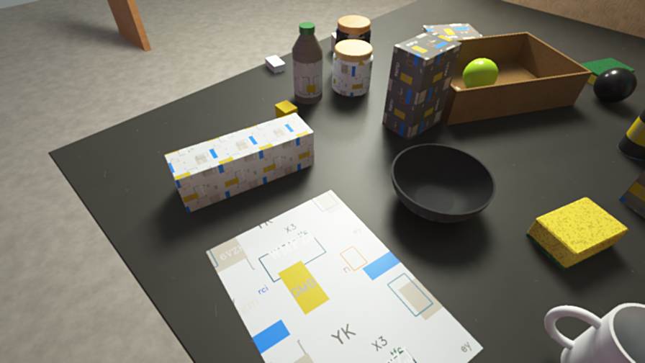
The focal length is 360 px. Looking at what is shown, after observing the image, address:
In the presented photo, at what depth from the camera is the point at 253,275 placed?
1.530ft

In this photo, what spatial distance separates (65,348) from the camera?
48.01 inches

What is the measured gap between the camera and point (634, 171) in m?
0.616

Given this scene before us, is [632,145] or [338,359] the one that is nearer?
[338,359]

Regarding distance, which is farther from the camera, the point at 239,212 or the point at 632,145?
the point at 632,145

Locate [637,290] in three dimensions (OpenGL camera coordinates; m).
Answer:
(0.401, -0.139, -0.456)

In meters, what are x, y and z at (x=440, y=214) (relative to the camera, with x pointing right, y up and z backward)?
(0.157, -0.043, -0.476)

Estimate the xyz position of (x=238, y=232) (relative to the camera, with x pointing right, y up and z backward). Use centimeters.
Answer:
(-12.0, -7.4, -51.5)

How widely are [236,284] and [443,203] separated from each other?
326mm

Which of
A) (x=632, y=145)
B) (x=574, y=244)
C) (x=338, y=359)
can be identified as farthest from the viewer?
(x=632, y=145)

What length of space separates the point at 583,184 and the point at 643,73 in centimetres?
51.4

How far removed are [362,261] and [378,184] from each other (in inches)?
5.91

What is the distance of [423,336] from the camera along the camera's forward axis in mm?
412

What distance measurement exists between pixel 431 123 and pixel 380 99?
0.133 metres

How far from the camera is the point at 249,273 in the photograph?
0.468 metres

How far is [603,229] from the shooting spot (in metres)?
0.477

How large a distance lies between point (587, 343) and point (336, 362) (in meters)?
0.252

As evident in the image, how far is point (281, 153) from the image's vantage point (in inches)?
22.18

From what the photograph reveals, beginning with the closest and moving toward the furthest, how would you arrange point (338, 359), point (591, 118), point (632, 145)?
1. point (338, 359)
2. point (632, 145)
3. point (591, 118)

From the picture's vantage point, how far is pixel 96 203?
552 mm

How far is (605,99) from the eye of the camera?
0.750 meters

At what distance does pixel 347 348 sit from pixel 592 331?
24.7 cm
